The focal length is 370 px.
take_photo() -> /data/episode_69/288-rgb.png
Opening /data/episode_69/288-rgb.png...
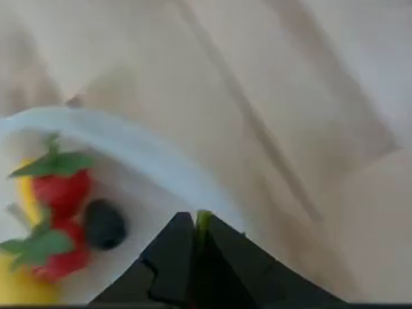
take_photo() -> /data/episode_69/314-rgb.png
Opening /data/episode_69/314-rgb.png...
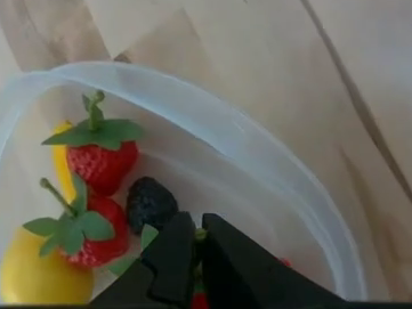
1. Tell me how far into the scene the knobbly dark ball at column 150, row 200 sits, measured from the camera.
around 153 mm
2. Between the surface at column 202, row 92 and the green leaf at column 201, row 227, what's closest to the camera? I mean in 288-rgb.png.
the green leaf at column 201, row 227
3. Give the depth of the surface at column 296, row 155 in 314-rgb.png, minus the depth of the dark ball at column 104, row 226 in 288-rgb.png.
-27 mm
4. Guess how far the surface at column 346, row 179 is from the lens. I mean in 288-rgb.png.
around 168 mm
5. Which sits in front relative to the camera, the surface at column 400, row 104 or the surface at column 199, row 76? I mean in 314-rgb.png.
the surface at column 400, row 104
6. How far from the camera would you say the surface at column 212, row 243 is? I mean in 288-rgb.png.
around 86 mm
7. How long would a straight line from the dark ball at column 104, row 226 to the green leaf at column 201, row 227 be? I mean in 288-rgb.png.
around 98 mm
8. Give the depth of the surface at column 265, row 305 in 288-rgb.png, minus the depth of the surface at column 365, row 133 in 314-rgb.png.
-83 mm
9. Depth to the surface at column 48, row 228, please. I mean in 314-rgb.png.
around 150 mm
